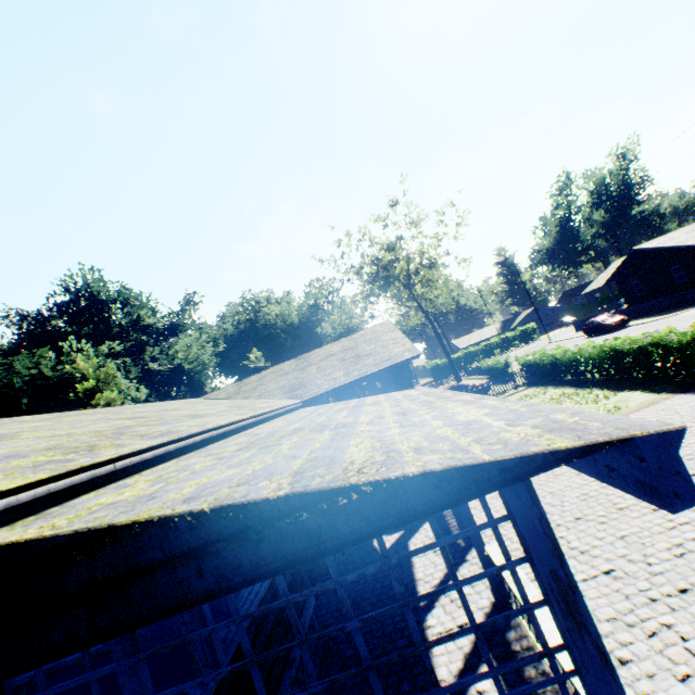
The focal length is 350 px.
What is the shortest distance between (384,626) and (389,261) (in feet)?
125

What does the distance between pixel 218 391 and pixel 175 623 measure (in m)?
11.1

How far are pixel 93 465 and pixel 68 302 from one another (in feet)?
157

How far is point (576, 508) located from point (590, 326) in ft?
114

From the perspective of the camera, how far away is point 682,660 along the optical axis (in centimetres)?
395

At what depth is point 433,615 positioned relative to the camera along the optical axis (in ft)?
20.2

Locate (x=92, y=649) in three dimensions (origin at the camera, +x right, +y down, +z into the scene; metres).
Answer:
(-2.10, 2.49, 2.86)

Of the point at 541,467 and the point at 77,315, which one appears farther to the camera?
the point at 77,315

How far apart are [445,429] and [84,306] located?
168 ft

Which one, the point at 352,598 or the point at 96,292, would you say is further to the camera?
the point at 96,292

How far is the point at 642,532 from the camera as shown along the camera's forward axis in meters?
6.14

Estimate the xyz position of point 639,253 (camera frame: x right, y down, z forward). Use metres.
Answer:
(29.58, -9.53, 35.25)

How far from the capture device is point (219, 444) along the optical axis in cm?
494

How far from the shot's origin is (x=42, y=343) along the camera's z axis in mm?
38000

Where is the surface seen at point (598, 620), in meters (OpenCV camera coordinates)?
(3.50, 3.80, 4.83)

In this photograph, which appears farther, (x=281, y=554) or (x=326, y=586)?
(x=326, y=586)

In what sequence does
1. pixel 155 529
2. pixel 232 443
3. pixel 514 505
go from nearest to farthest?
pixel 155 529, pixel 514 505, pixel 232 443

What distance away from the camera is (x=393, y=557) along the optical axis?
2289 millimetres

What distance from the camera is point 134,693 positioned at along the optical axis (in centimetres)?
280

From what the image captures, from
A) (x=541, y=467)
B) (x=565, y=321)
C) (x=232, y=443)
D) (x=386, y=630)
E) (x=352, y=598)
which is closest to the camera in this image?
(x=541, y=467)

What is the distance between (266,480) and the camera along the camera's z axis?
2217 millimetres

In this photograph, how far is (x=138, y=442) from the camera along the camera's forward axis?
3.98 meters

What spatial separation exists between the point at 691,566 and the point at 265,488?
6.75 meters
